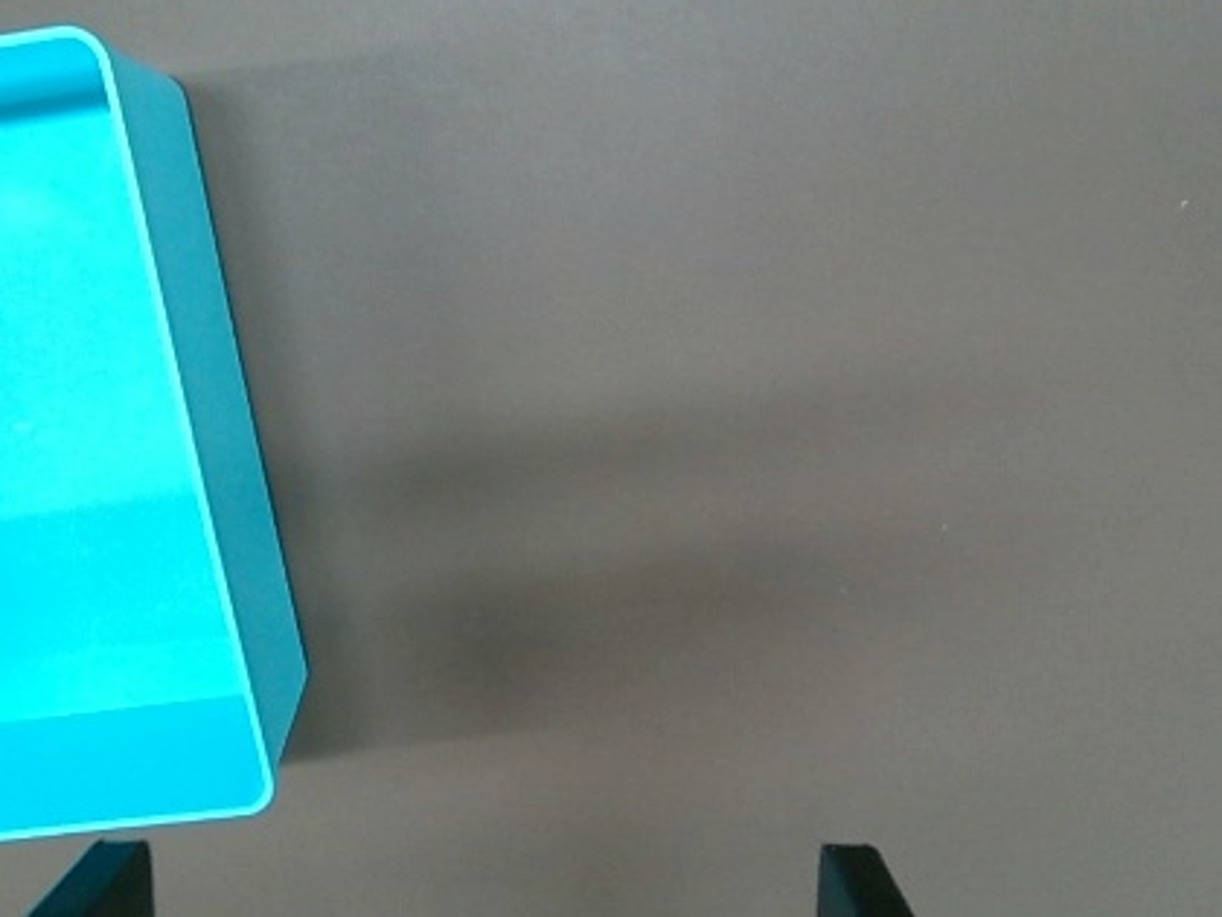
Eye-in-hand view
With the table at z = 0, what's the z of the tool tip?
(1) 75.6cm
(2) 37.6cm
2
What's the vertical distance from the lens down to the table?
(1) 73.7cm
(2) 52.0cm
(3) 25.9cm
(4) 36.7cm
2
